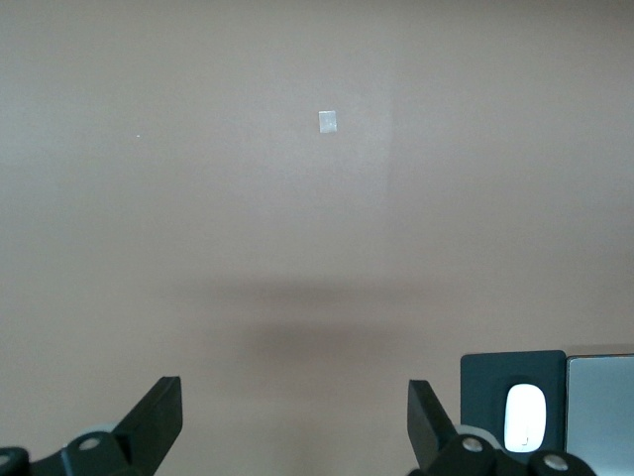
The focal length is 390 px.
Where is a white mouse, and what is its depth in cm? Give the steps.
Pixel: (525, 416)
Edges: (504, 418), (546, 418)
Size in the image = 546 - 504 = 42 px
Physical size ≈ 6.2 cm
Distance = focal length · physical size / size in the image = 390 · 6.2 / 42 = 57.6 cm
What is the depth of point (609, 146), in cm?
54.9
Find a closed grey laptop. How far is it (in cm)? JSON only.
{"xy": [604, 407], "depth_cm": 58.3}
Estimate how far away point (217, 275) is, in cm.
58.3
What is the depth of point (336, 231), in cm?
57.2
